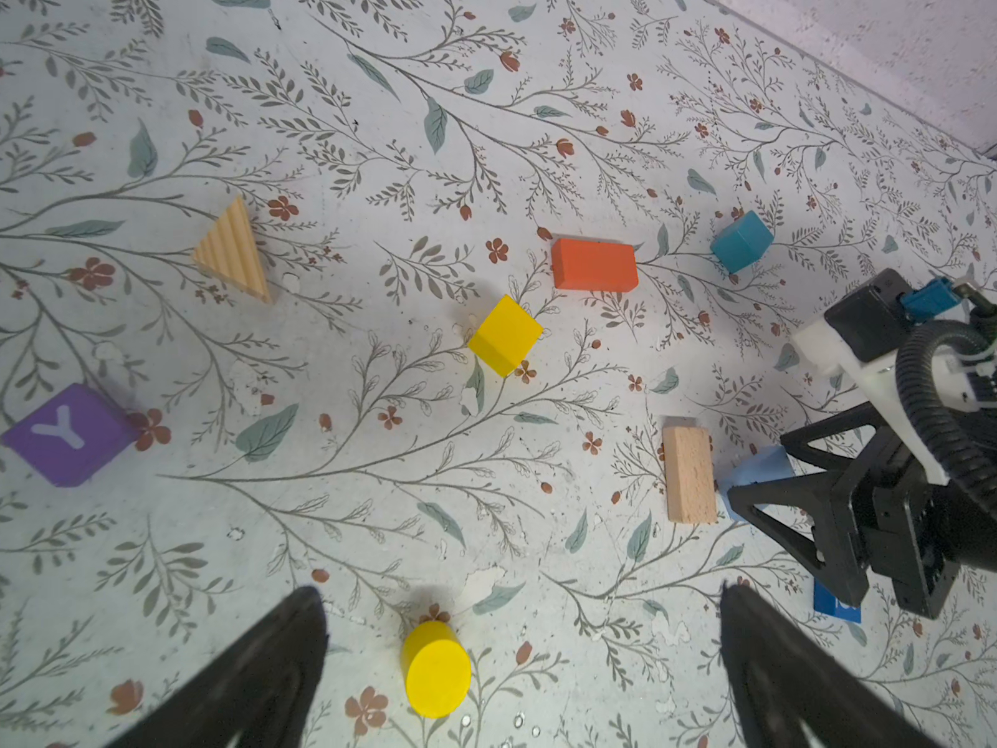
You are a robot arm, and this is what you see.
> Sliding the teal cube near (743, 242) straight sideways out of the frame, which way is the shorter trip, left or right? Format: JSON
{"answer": "right"}
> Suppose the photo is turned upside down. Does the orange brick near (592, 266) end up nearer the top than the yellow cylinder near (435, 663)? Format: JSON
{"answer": "no"}
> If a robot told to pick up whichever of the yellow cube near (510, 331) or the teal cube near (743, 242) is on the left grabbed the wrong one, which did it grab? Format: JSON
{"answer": "the teal cube"}
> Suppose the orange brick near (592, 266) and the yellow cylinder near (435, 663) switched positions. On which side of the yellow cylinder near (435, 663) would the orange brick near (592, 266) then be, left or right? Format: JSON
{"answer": "left"}
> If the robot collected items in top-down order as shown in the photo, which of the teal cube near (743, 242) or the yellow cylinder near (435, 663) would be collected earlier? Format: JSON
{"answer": "the teal cube"}
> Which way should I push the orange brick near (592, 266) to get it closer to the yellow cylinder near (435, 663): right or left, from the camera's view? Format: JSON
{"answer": "left"}
